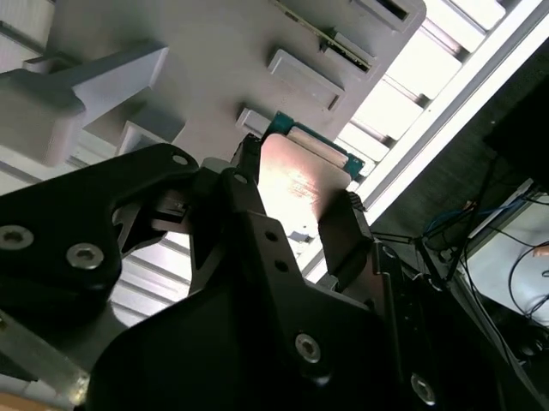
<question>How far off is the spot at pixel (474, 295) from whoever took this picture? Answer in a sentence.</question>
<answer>The spot at pixel (474, 295) sits 40.0 inches from the camera.</answer>
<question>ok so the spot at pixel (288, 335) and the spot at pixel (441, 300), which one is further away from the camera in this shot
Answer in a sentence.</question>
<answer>Comparing how far the spot at pixel (288, 335) and the spot at pixel (441, 300) are from the camera, the farther is the spot at pixel (441, 300).</answer>
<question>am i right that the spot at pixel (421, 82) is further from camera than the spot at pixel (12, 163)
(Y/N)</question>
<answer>N.</answer>
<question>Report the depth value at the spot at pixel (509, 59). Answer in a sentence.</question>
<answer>The camera is separated from the spot at pixel (509, 59) by 9.6 inches.</answer>
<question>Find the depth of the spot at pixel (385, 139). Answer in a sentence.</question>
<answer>Along the camera's viewing axis, the spot at pixel (385, 139) is 11.1 inches out.</answer>
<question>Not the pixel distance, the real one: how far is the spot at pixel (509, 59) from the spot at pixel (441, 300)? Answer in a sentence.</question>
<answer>The direct distance between the spot at pixel (509, 59) and the spot at pixel (441, 300) works out to 9.0 inches.</answer>
